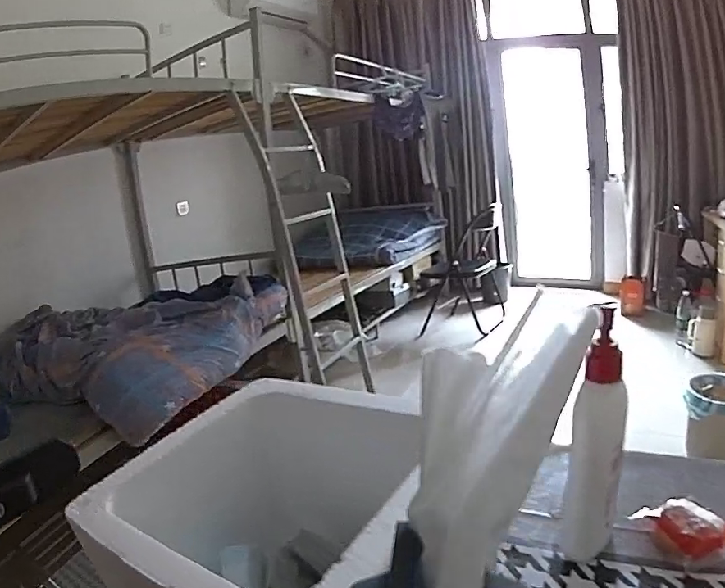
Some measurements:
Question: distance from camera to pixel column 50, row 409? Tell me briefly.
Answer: Somewhere near 1.56 metres.

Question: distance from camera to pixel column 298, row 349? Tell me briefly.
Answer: Somewhere near 2.27 metres.

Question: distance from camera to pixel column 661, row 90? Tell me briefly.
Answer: Somewhere near 2.91 metres.

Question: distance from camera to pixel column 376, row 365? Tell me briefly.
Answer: Somewhere near 2.73 metres.

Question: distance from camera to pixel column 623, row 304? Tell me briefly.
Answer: Somewhere near 3.05 metres.

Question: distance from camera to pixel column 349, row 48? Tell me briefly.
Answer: Somewhere near 3.98 metres.

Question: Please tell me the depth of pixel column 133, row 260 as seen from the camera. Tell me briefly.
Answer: Looks like 2.58 metres.

